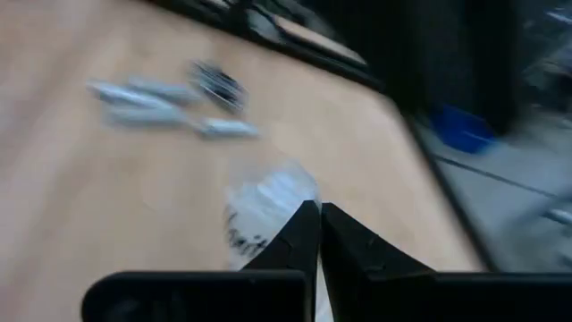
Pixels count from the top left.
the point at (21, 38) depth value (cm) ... 31.3
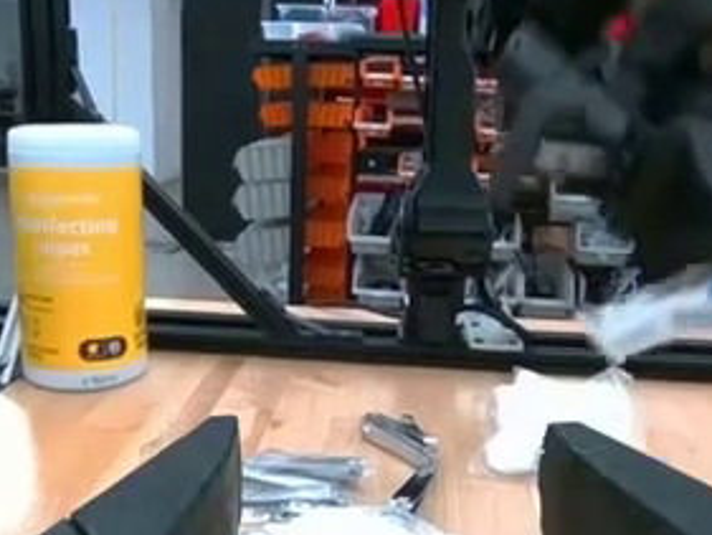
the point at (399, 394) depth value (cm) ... 70.4
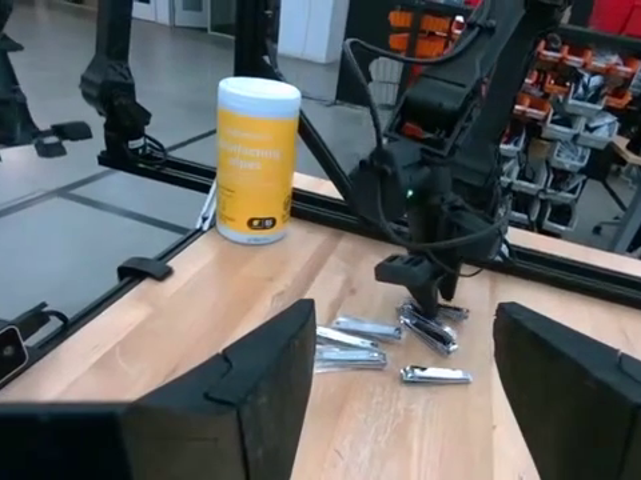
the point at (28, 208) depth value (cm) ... 226.0
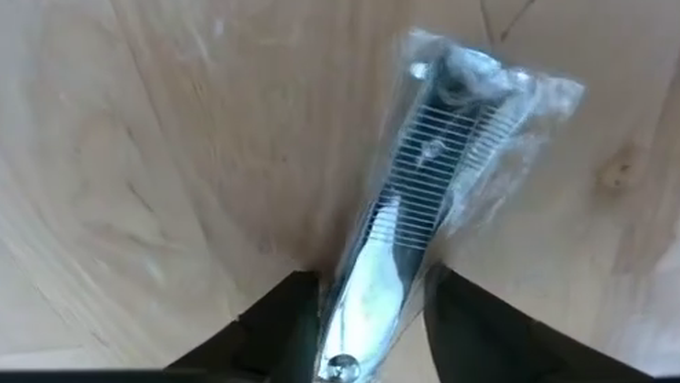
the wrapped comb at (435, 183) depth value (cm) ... 8.5
